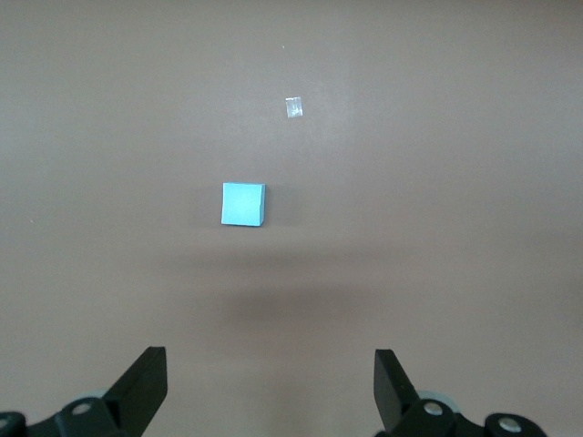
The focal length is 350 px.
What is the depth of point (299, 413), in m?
0.646
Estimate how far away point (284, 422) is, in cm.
64.9
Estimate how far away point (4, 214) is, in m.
0.583
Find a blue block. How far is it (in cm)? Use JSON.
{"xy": [243, 199], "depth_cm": 53.6}
